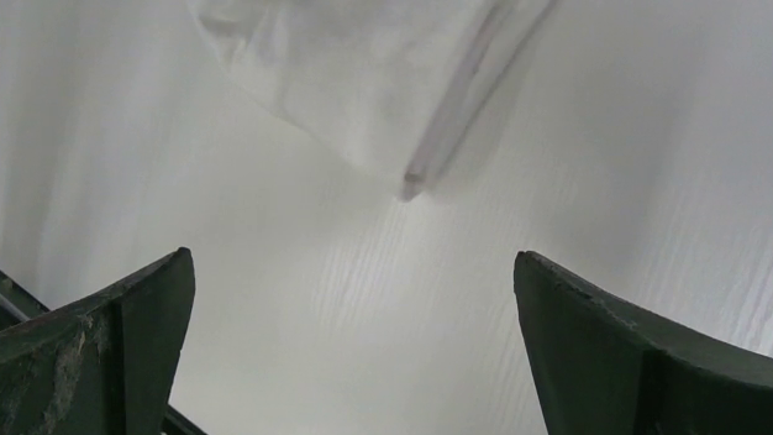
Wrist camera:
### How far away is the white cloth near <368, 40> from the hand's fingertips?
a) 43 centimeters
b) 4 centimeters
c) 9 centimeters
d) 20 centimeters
d)

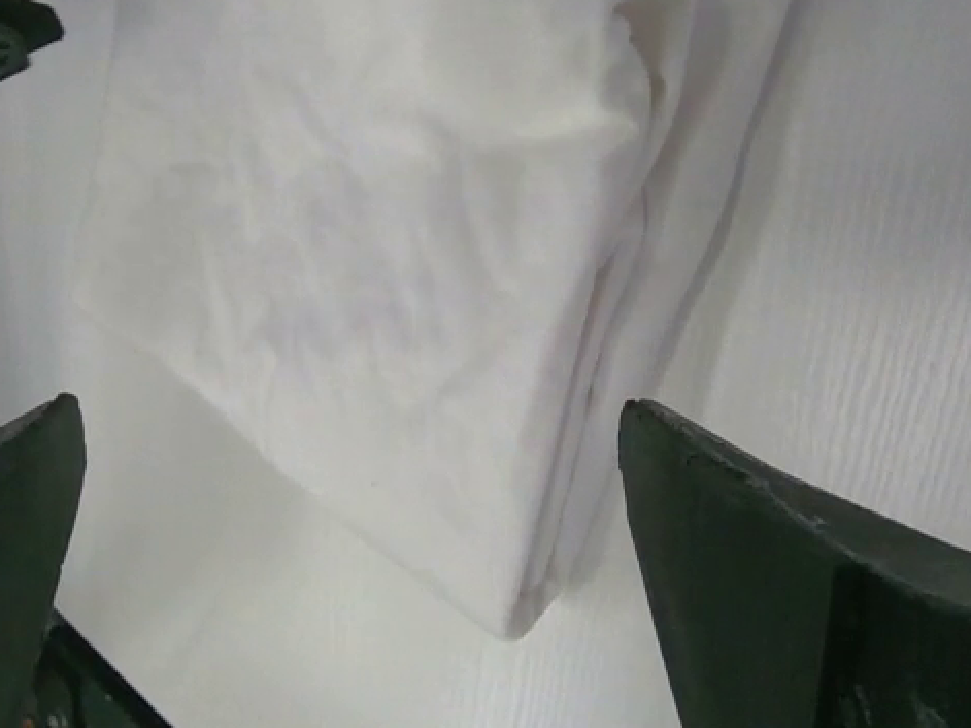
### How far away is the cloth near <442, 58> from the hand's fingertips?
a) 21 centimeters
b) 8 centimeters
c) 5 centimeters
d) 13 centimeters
d)

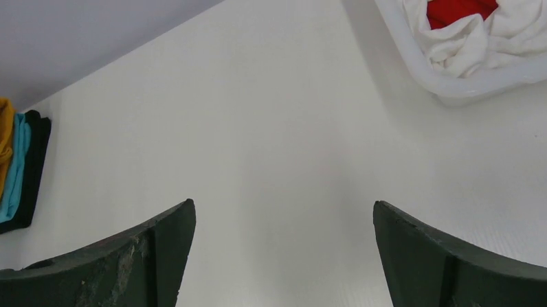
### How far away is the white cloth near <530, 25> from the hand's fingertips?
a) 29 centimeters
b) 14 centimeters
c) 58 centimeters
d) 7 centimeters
a)

